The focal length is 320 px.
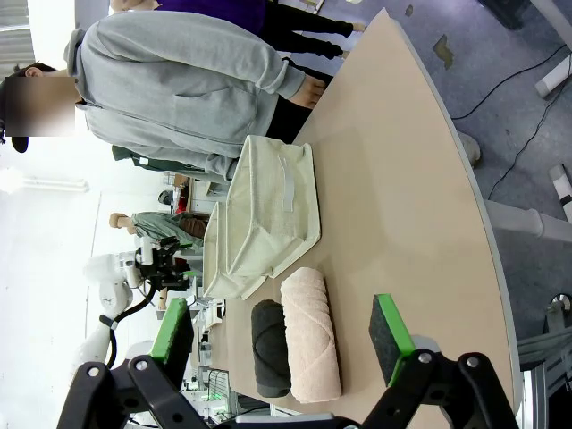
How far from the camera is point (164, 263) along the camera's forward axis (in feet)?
2.836

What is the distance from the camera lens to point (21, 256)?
3.616 m

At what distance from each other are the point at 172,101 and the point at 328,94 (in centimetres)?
35.6

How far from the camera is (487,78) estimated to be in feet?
3.586

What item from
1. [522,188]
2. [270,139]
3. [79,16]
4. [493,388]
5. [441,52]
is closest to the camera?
[493,388]

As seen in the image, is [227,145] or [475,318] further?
[227,145]

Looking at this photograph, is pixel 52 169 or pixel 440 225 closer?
pixel 440 225

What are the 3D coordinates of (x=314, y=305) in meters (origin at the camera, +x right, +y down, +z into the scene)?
(0.043, 0.133, 0.497)

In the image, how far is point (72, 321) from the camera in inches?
139.88

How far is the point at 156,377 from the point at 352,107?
511 millimetres

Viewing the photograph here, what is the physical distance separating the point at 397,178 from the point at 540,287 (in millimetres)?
889

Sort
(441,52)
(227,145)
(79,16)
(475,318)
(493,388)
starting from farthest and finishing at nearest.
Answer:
1. (79,16)
2. (441,52)
3. (227,145)
4. (475,318)
5. (493,388)

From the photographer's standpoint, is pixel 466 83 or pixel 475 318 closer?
pixel 475 318

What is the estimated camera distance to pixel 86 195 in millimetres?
4591

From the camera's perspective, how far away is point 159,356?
3.87 inches

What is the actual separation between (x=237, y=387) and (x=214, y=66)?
1.026 metres

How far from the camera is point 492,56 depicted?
3.447 feet

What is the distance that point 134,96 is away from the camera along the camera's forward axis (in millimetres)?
657

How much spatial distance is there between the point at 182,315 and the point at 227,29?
0.633 m

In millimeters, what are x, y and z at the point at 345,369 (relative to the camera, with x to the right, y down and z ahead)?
(90, 228, 456)

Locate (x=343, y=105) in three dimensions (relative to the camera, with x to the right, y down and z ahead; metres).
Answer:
(0.100, -0.203, 0.543)

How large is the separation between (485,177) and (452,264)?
1.057 m

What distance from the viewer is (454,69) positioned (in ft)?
4.162
